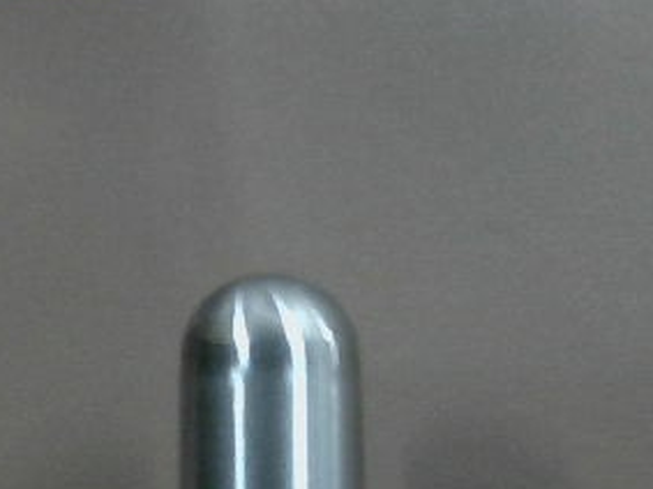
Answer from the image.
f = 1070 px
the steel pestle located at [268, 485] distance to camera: 0.18 m
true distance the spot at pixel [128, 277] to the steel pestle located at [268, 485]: 0.05 m
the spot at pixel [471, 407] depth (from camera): 0.20 m
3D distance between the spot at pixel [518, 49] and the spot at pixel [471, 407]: 0.07 m
